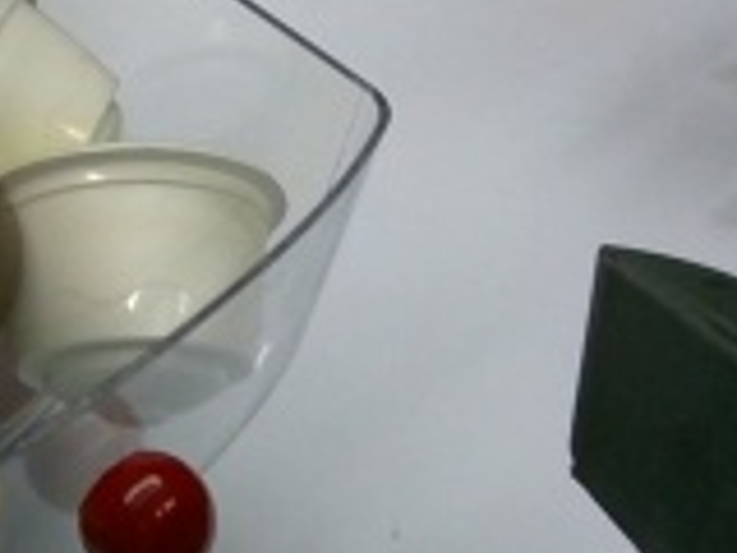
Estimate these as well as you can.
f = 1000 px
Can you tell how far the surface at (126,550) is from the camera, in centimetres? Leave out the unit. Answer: 11.9
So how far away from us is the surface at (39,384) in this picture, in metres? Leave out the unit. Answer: 0.139
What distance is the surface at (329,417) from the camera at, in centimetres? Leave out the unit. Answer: 28.9
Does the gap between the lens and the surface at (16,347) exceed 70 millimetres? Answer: Yep.
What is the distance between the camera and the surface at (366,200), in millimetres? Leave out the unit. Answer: 361
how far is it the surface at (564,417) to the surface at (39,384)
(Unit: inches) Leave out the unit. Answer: 7.4
